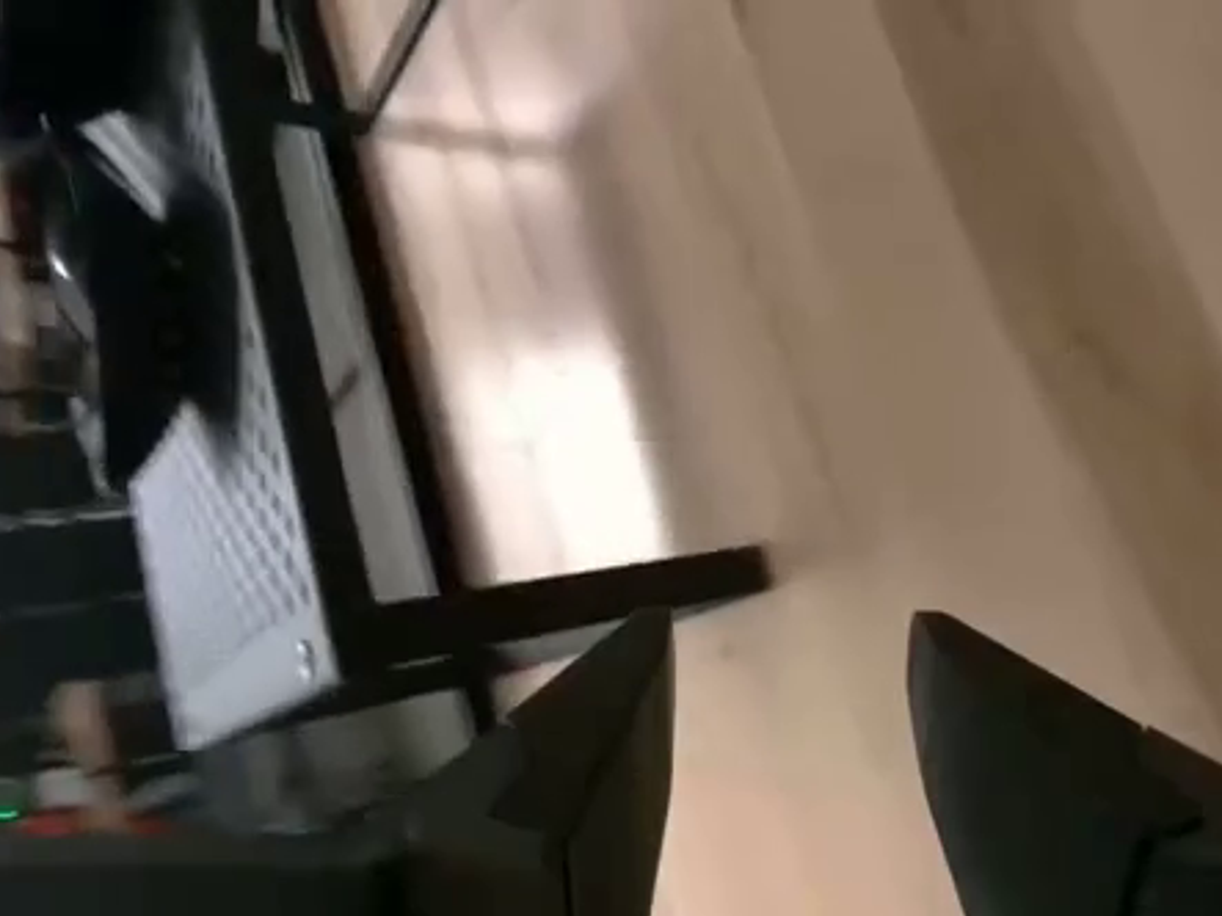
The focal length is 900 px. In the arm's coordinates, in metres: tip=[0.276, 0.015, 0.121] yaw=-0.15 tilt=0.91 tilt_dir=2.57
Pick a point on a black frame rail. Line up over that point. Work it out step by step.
Black frame rail: pixel (566, 591)
Going straight down, the gripper lands at: (1214, 586)
Offset right in the image ≈ -0.135 m
Offset up in the image ≈ -0.006 m
Image right, in the arm's axes = (cos(yaw), sin(yaw)) = (cos(-0.15), sin(-0.15)) = (0.989, -0.149)
Image up, in the arm's axes = (-sin(yaw), cos(yaw)) = (0.149, 0.989)
Move = offset right × image right + offset up × image up = -0.135 × (0.989, -0.149) + (-0.006) × (0.149, 0.989) = (-0.134, 0.014) m
Target = tip + move = (0.276, 0.015) + (-0.134, 0.014) = (0.142, 0.029) m
Length of the move = √((-0.134)² + 0.014²) = 0.135 m
Lined up before the move (within 0.02 m)? 0.135 ≥ 0.02, so no
